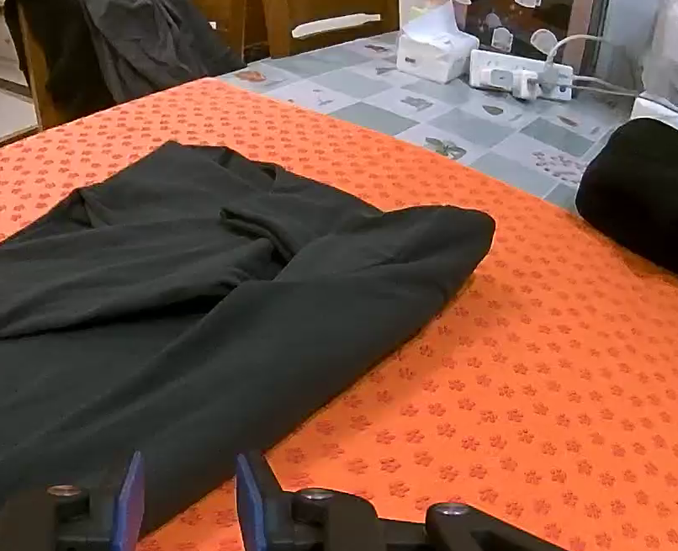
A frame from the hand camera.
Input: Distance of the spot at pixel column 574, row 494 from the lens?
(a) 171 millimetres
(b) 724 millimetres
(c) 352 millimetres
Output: c
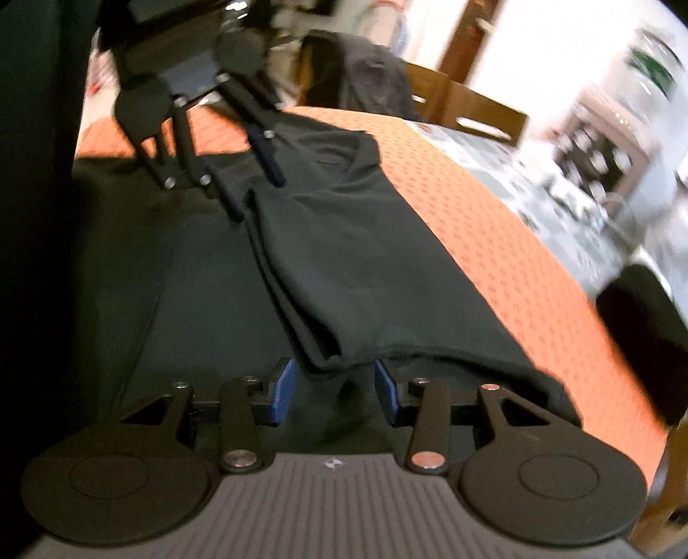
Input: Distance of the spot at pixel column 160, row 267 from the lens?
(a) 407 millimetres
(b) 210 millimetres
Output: b
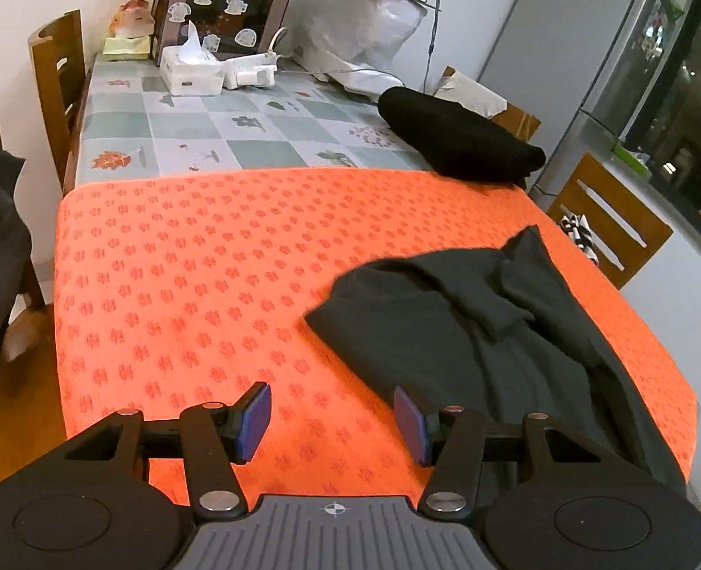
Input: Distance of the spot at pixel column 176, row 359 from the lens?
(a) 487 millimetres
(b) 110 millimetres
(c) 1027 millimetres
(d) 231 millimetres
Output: d
